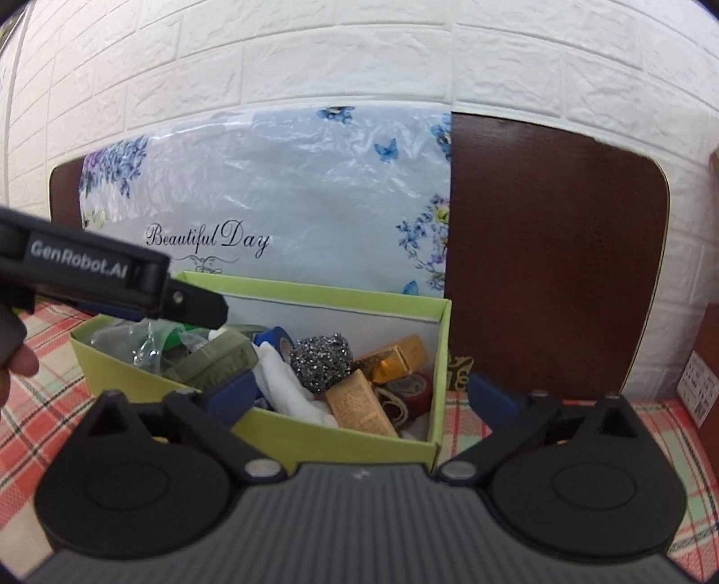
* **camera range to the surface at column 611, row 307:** 24 centimeters
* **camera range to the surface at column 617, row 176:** 20 centimeters
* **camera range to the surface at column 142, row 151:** 30 centimeters
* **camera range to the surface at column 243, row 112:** 27 centimeters
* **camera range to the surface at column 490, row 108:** 23 centimeters
